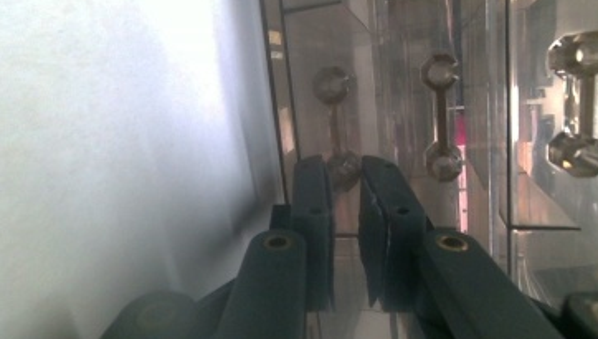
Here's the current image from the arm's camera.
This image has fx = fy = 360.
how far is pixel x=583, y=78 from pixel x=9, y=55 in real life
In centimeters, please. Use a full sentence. Measured in 3D, the distance from pixel x=9, y=55 to pixel x=583, y=78 is 12 cm.
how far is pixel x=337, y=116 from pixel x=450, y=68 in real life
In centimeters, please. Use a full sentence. Measured in 3D, the distance from pixel x=450, y=68 to pixel x=337, y=116 is 3 cm.
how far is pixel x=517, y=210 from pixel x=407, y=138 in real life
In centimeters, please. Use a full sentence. Measured in 3D, the distance from pixel x=407, y=138 to pixel x=517, y=210 is 3 cm.
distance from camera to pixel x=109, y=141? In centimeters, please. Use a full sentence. From the lens, pixel x=109, y=141 is about 6 cm away.
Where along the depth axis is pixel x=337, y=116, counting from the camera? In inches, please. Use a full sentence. Pixel x=337, y=116 is at a depth of 4 in.
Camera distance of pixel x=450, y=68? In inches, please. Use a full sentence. The camera sees pixel x=450, y=68 at a depth of 4 in.
